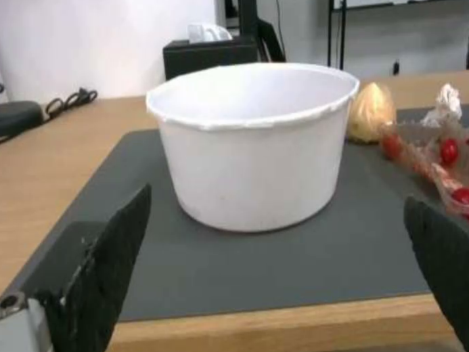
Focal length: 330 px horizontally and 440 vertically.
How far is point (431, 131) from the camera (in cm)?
43.5
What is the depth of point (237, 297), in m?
0.273
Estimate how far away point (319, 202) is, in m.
0.350
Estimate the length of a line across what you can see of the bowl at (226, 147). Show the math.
Actual size ≈ 18.5 cm
Edge pixels: (163, 147), (342, 147)
Size in the image = 342 − 163 = 179 px
